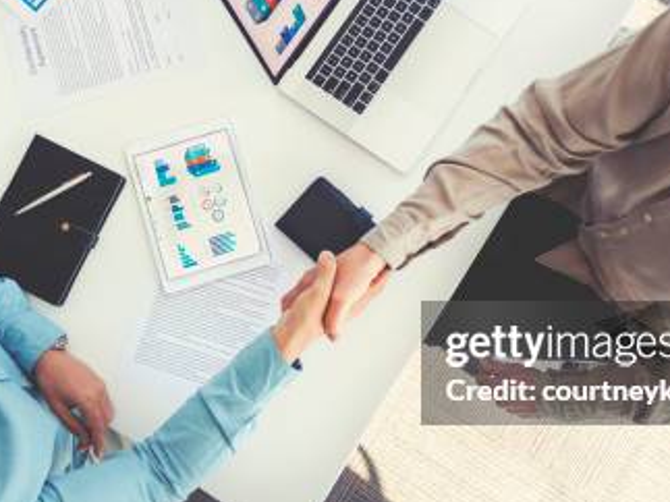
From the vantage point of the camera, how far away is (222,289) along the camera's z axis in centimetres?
116

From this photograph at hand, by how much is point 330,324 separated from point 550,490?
3.43 feet

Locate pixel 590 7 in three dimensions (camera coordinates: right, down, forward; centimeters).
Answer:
(38, -36, 120)

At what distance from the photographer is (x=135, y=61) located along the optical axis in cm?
122

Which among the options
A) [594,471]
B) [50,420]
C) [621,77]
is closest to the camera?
[621,77]

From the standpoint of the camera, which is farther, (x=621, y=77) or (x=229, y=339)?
(x=229, y=339)

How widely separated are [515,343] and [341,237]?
1.33 ft

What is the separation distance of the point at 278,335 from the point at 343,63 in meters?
0.43

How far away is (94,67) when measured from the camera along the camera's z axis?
48.2 inches

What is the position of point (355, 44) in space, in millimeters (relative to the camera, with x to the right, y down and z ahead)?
(30, -305, 1188)

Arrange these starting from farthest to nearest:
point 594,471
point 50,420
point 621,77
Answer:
point 594,471 > point 50,420 > point 621,77

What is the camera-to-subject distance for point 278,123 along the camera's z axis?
1.20 meters

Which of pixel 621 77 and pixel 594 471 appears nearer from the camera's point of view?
pixel 621 77

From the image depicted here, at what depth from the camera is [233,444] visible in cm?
104

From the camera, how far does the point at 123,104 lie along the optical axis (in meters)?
1.22

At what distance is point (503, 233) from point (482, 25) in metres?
0.33

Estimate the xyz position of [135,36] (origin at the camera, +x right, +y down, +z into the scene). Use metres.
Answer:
(-0.31, -0.33, 1.22)

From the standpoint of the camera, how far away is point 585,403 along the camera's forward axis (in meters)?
1.29

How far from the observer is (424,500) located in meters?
1.84

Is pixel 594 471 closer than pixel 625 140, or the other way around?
pixel 625 140

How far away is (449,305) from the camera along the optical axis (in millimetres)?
1334

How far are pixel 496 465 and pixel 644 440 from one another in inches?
13.2

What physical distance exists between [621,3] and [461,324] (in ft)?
1.80
